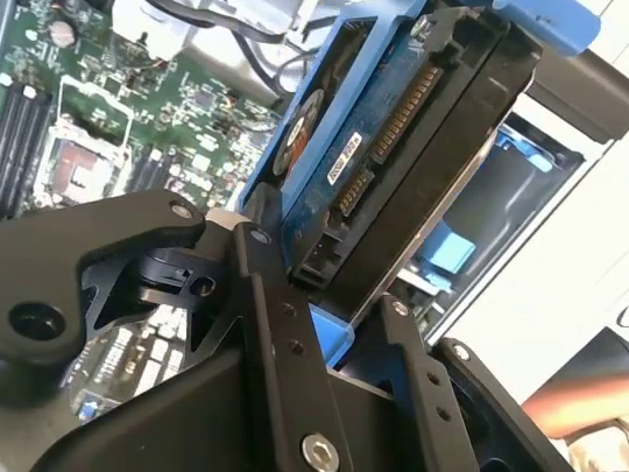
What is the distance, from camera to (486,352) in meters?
0.569

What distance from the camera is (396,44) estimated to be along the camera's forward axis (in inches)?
4.81

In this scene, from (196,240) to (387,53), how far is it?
0.234 ft

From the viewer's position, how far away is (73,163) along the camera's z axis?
0.419 metres

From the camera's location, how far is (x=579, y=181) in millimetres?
296

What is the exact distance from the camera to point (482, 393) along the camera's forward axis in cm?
10.4

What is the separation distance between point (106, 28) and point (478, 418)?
0.404 m

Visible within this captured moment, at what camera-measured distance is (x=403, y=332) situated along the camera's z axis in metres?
0.109

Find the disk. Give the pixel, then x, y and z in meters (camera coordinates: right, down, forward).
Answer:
[387, 156], at (0.017, -0.018, 0.108)

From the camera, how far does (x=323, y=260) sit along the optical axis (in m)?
0.114

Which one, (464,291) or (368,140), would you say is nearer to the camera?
(368,140)

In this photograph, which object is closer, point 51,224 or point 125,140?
point 51,224

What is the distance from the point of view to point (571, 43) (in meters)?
0.094

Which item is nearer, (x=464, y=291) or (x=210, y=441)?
(x=210, y=441)

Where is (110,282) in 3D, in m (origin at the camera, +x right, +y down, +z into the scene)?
(-0.042, 0.010, 0.093)

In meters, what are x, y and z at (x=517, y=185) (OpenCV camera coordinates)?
(0.148, -0.036, 0.343)

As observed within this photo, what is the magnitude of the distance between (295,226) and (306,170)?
1.9 cm

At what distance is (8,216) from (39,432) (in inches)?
18.39
